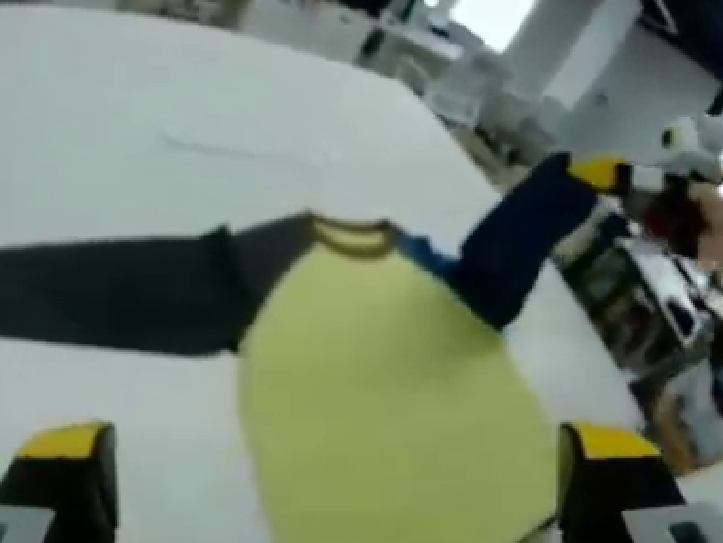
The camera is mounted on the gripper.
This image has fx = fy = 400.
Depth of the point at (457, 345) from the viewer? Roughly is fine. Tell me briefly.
Depth: 19in.
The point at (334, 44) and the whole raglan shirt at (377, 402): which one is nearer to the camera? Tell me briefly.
Looks like the whole raglan shirt at (377, 402).
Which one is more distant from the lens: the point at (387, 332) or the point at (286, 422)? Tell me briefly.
The point at (387, 332) is farther.
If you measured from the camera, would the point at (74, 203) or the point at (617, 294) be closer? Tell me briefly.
Going with the point at (74, 203).
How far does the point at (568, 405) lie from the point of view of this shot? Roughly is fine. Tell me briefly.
Looks like 20in.
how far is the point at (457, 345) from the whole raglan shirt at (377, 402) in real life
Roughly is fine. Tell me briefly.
approx 6in
